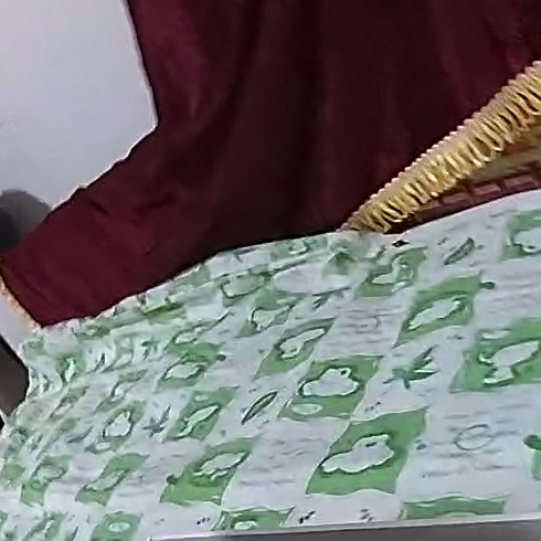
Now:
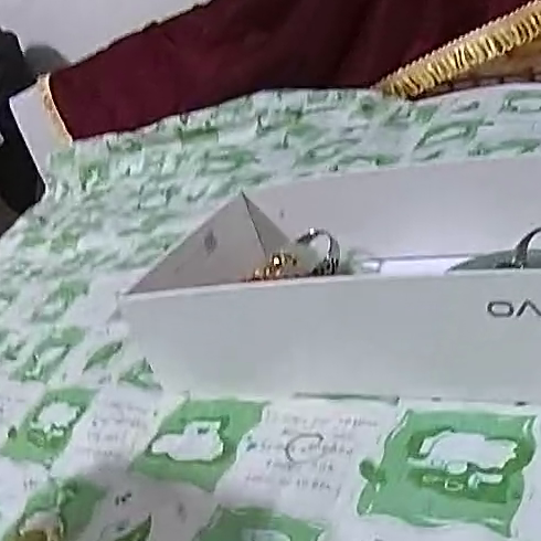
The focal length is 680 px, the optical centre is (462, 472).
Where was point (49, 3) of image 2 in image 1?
[13, 143]
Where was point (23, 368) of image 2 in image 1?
out of view
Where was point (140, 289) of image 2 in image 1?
out of view
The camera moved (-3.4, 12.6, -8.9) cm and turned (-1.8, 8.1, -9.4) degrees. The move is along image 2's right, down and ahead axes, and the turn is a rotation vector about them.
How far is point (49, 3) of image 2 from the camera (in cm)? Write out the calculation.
Same point in image 1: (13, 143)
Lens distortion: too large to triangulate
Depth ≈ 75.6 cm
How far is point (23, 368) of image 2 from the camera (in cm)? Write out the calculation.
Same point in image 1: out of view, so can't triangulate
Depth ≈ 29.8 cm
